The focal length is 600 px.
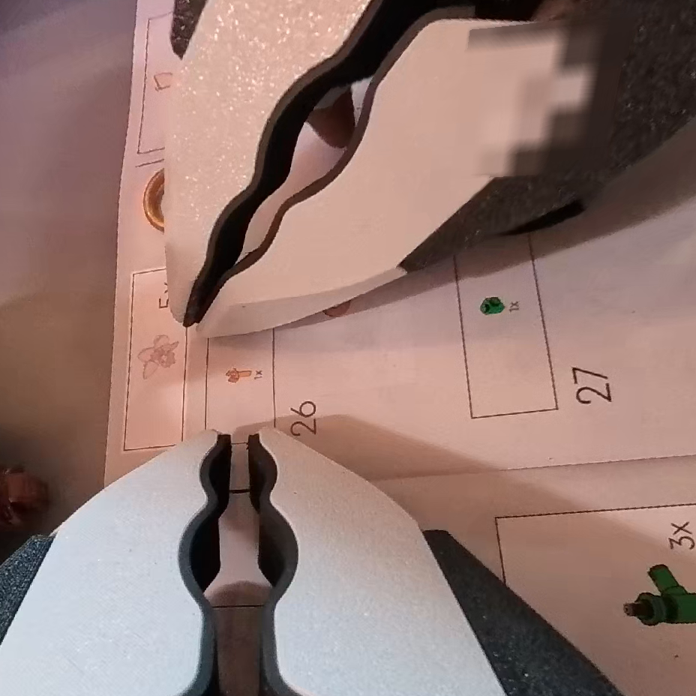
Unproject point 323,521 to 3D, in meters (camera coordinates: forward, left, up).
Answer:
(0.094, 0.004, -0.029)

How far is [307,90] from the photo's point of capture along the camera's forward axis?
125mm

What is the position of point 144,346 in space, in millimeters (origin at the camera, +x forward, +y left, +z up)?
(161, 56, -1)

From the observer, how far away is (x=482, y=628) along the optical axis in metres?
0.077

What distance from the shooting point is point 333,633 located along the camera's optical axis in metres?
0.073

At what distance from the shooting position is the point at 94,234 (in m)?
0.181

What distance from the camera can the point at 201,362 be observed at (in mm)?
157

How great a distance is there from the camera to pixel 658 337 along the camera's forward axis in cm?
14.5

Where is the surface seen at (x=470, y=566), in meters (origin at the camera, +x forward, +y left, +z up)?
(0.088, -0.018, -0.033)

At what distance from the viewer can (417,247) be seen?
129 millimetres

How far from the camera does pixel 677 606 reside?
0.119 m

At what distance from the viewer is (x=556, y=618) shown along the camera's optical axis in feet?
0.394
